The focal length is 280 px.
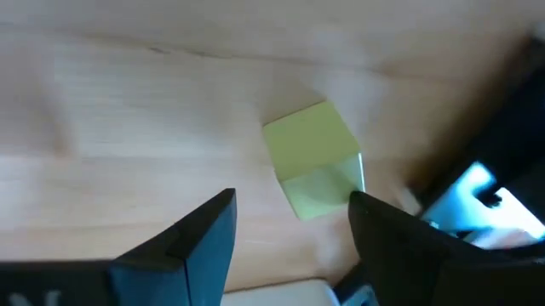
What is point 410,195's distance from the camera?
16.6 centimetres

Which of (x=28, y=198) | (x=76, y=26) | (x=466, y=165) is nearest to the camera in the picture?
(x=76, y=26)

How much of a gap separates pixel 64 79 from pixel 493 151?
0.17m

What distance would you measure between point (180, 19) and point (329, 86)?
0.173 feet

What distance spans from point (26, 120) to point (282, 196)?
0.10 m

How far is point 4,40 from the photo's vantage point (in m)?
0.07

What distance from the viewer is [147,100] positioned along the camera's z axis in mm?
90

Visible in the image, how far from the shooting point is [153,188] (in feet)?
0.39

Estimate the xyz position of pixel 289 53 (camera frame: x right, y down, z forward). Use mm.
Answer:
(5, -31, 87)

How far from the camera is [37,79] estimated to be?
7.9 cm

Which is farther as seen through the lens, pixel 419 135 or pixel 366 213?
pixel 419 135

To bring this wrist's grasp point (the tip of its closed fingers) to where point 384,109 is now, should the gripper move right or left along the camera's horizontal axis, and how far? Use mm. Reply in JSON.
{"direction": "right", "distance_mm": 35}

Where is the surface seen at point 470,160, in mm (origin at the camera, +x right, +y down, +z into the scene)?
(97, 4, 135)

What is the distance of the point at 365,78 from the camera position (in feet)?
0.33

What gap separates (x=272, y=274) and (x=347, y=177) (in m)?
0.14

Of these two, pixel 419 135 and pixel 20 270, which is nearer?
pixel 20 270

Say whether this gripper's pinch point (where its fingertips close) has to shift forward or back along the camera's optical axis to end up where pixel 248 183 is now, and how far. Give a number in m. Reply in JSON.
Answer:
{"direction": "forward", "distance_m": 0.019}

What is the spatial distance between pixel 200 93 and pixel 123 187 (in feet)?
0.19

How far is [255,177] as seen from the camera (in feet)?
0.41

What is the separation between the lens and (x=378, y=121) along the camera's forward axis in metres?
0.12

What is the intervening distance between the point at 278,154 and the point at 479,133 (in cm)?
10.6

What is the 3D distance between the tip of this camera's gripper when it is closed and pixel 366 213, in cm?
2.7

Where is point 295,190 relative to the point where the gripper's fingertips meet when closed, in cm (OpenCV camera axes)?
(-0.3, -0.6, -1.5)

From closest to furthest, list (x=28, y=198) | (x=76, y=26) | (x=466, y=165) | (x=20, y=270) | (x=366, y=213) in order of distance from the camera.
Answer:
(x=20, y=270)
(x=76, y=26)
(x=366, y=213)
(x=28, y=198)
(x=466, y=165)

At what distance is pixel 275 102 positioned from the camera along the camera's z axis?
3.89 inches

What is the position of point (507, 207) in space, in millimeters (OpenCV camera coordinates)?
(127, 30, 148)

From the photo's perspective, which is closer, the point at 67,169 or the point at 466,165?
the point at 67,169
